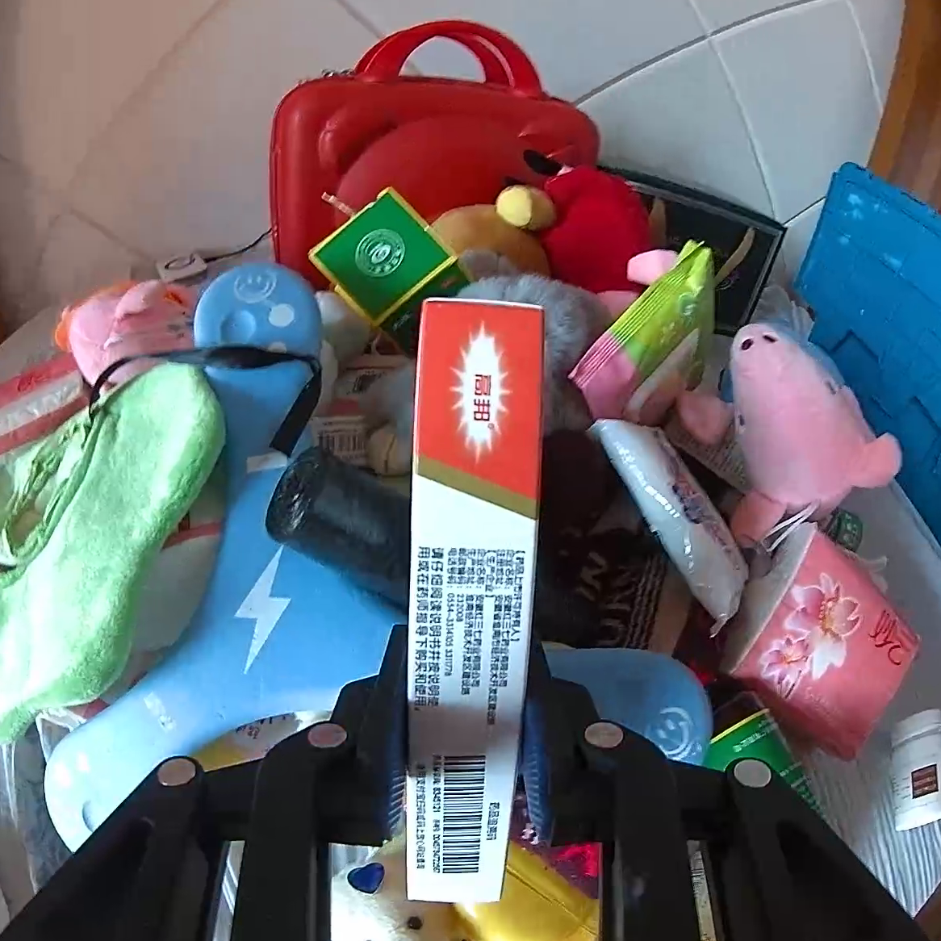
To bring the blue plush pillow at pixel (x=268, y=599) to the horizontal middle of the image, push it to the right.
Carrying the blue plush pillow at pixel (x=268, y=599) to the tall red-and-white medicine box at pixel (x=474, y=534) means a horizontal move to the right in the frame.
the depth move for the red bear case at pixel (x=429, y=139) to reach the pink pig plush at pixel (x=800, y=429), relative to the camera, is closer
